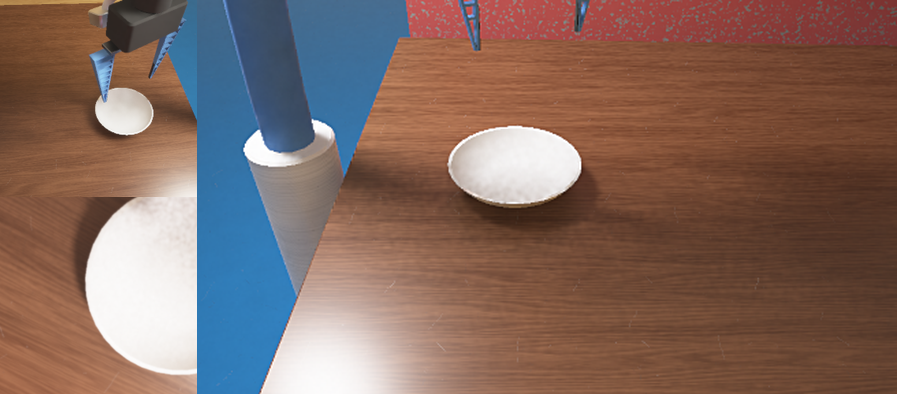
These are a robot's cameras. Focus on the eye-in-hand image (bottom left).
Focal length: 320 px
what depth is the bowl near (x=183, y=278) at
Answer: about 0.233 m
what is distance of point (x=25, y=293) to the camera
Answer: about 0.257 m
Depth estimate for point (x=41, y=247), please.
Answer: about 0.246 m
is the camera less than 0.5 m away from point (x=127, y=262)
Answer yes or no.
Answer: yes
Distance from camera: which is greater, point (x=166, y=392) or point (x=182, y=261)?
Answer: point (x=166, y=392)
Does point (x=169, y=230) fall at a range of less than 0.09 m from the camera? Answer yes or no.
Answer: no
